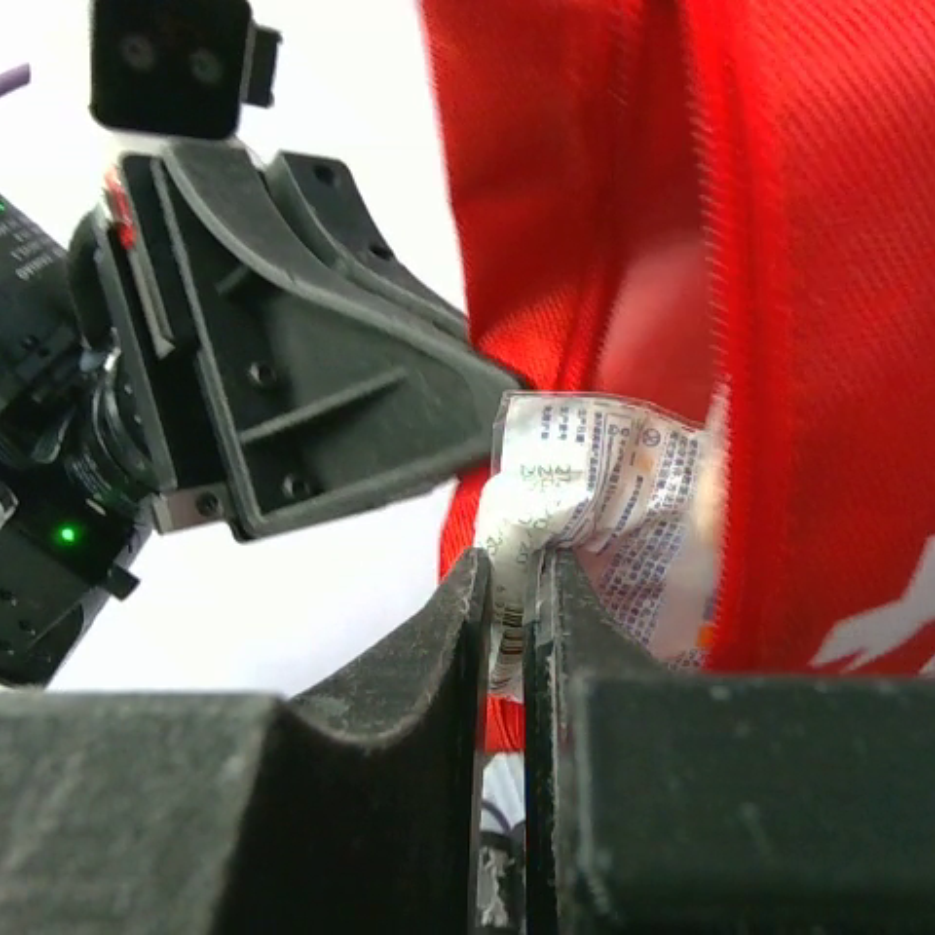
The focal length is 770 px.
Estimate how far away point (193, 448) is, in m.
0.197
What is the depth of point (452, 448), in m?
0.165
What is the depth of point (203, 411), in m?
0.202
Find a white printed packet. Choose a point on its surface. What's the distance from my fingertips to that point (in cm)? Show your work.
Where the fingertips would meet: pixel (516, 561), depth ≈ 14.9 cm
White printed packet: pixel (593, 472), depth ≈ 13.6 cm
Forward = object depth - fingertip depth = 13.6 - 14.9 = -1.3 cm
Right of the fingertips ≈ 1.4 cm
Down from the fingertips ≈ -1.7 cm
Total distance = √(forward² + right² + down²) = √((-1.3)² + 1.4² + (-1.7)²) = 2.6 cm
